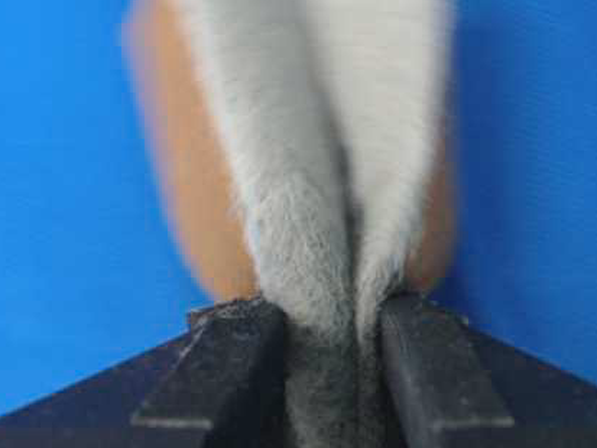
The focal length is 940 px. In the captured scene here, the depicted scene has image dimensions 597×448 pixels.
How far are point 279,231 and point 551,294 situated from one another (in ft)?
0.189

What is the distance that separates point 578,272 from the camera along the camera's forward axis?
173mm

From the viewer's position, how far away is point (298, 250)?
146 mm

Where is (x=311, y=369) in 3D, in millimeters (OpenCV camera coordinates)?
(2, 23, 147)

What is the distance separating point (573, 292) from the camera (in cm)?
17.3

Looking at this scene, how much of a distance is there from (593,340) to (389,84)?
6.1cm

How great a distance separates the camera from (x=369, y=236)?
6.01 inches

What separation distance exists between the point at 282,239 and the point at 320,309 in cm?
1.2

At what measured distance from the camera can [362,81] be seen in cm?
16.1

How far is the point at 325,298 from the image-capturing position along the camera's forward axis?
14.6cm

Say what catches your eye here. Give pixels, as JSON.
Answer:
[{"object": "sponge", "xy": [310, 94]}]

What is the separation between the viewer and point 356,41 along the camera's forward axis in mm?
162

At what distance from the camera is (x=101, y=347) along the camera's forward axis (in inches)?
6.85

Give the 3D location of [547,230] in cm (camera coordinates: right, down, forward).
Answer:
(4.6, 0.1, 17.4)
